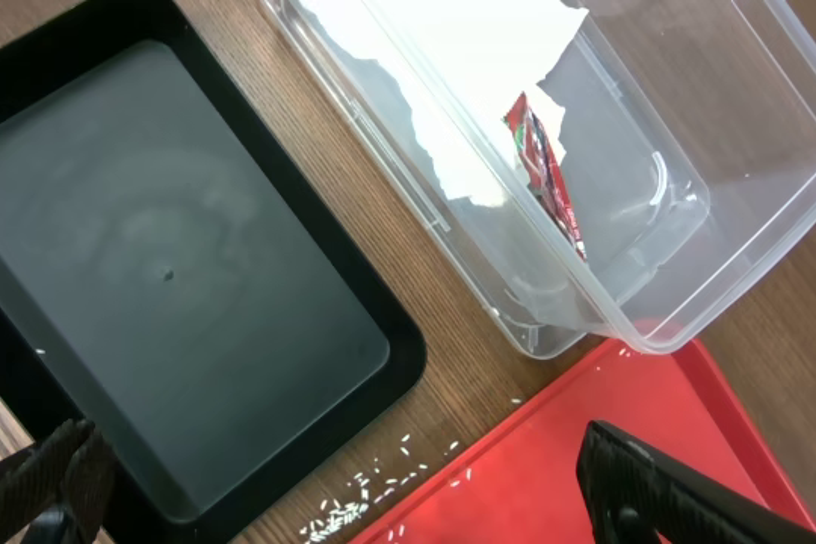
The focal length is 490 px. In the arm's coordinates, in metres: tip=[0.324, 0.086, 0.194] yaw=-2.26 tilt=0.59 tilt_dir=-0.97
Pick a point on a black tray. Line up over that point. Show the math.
Black tray: at (148, 287)
Going straight down, the gripper lands at: (281, 365)
Error right in the image ≈ -0.078 m
Error up in the image ≈ 0.044 m
Image right, in the arm's axes = (cos(yaw), sin(yaw)) = (cos(-2.26), sin(-2.26)) = (-0.636, -0.772)
Image up, in the arm's axes = (-sin(yaw), cos(yaw)) = (0.772, -0.636)
Move = error right × image right + error up × image up = -0.078 × (-0.636, -0.772) + 0.044 × (0.772, -0.636) = (0.084, 0.032) m
Goal = tip + move = (0.324, 0.086) + (0.084, 0.032) = (0.408, 0.118) m
Length of the move = √(0.084² + 0.032²) = 0.090 m
Lined up to begin with (within 0.02 m)? 0.090 ≥ 0.02, so no
